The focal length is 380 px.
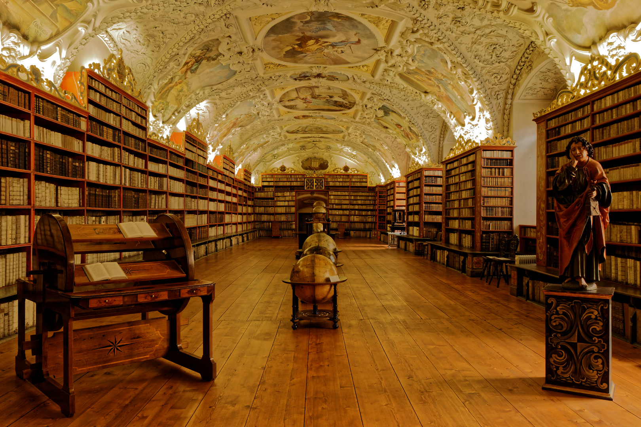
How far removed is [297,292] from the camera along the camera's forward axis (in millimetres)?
5281

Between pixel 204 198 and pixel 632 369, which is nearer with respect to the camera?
pixel 632 369

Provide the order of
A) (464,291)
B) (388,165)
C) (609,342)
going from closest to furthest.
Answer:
(609,342)
(464,291)
(388,165)

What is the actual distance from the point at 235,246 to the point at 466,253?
460 inches

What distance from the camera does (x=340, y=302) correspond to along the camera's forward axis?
6.75 meters

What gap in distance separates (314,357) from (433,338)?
161cm

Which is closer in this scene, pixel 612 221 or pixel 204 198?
pixel 612 221

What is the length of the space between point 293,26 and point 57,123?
649 centimetres

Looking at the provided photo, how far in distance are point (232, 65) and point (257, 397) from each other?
35.2ft

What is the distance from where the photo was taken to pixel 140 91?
364 inches

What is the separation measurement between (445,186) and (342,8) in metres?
7.06

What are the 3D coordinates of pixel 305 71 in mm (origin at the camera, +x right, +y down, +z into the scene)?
(-520, -4968, 13336)

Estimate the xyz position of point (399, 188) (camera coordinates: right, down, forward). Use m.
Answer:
(4.61, -1.47, 22.34)

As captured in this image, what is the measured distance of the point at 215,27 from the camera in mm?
9336

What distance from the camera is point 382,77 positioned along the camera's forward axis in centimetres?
1293

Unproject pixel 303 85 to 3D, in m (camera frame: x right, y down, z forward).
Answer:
(-0.67, -4.95, 14.78)

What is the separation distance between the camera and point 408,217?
18.2 metres

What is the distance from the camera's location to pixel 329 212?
2667 centimetres

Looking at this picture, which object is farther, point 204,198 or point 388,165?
point 388,165

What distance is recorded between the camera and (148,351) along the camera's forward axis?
3.79 m

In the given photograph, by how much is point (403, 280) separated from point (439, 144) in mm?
8446

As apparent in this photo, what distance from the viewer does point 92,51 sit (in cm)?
762

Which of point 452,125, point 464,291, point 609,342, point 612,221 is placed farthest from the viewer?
point 452,125
